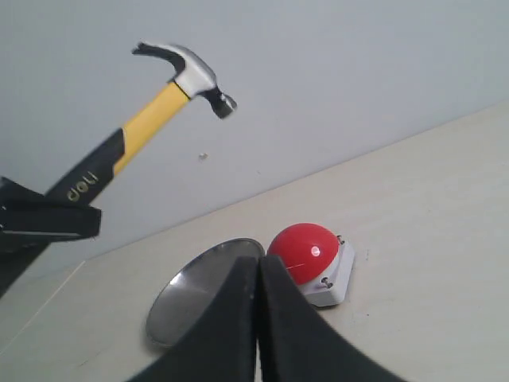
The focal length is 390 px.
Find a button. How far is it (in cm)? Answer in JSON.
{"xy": [305, 250], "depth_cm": 42.2}
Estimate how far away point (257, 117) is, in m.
0.68
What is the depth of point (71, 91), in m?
0.73
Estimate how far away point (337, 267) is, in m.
0.42
